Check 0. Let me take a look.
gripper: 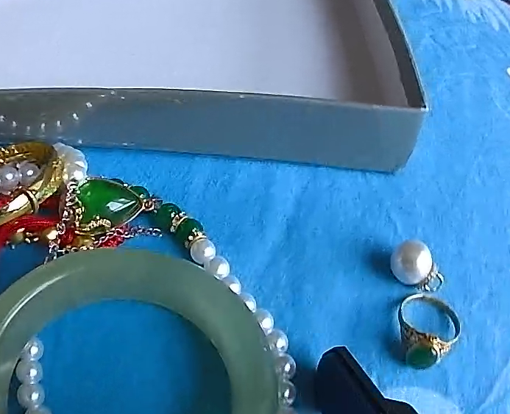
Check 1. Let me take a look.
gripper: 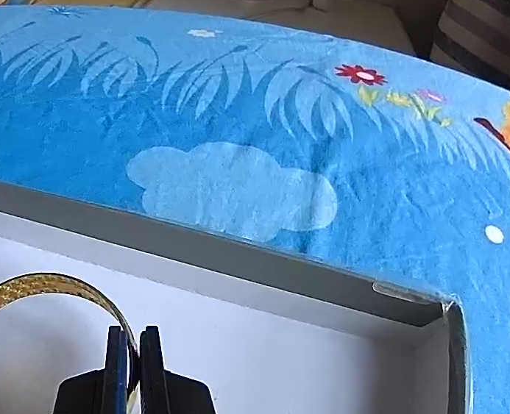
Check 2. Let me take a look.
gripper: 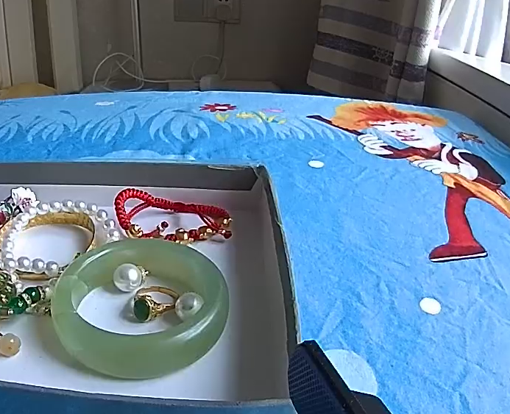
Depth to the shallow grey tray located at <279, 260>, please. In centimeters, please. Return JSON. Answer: {"estimate_cm": 20.7}
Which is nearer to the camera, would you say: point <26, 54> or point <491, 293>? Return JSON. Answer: {"estimate": "point <491, 293>"}
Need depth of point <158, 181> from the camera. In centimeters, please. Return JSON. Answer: {"estimate_cm": 27.8}
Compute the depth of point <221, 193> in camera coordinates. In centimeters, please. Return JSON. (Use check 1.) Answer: {"estimate_cm": 21.4}
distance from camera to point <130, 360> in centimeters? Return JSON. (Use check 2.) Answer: {"estimate_cm": 16.2}
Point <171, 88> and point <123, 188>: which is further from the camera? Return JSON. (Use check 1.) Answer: {"estimate": "point <171, 88>"}
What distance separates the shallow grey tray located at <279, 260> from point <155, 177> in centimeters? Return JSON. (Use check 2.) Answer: {"estimate_cm": 11.0}
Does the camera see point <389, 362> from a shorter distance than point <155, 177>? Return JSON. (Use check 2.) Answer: {"estimate": true}
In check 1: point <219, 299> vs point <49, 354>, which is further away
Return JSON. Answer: {"estimate": "point <219, 299>"}
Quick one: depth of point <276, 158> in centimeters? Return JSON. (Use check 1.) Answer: {"estimate_cm": 23.9}
